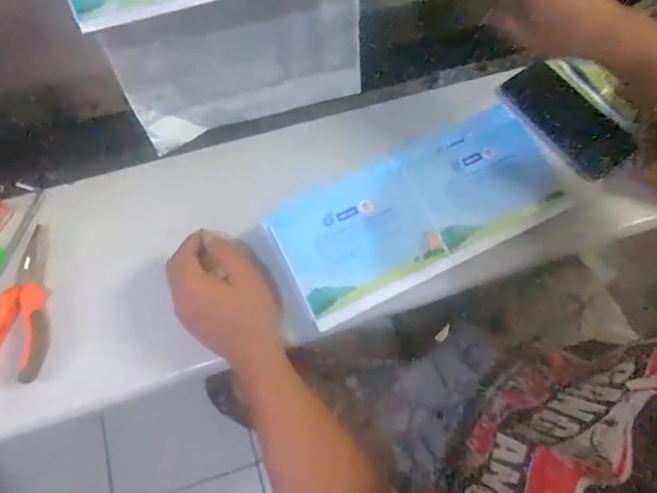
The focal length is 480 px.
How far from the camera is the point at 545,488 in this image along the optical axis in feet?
0.99

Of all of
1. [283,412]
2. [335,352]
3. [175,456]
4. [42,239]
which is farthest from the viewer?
[175,456]

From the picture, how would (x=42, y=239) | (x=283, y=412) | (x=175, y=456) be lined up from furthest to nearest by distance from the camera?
1. (x=175, y=456)
2. (x=42, y=239)
3. (x=283, y=412)

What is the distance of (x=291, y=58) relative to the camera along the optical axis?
576mm

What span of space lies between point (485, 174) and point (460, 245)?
9.0cm

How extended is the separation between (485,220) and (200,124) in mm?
371

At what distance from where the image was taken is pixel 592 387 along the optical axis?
41.0 centimetres

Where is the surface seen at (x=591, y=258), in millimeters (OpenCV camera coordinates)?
(298, 14, 539)

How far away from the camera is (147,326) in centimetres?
46.0

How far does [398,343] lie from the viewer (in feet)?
1.89

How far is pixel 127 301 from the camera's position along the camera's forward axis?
461mm

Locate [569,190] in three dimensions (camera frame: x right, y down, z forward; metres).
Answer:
(0.267, -0.062, 0.527)

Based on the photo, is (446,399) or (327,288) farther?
(446,399)

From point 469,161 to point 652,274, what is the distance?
0.802 ft

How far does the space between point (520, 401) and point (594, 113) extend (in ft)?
1.15

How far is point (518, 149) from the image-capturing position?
0.53 meters

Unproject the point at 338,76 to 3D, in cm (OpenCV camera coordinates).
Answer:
(1.3, -22.4, 62.9)

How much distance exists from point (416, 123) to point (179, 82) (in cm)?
28.5

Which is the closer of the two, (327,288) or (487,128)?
(327,288)

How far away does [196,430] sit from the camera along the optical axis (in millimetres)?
1101

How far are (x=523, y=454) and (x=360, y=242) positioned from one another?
22.9cm

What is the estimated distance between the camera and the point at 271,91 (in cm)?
61.0
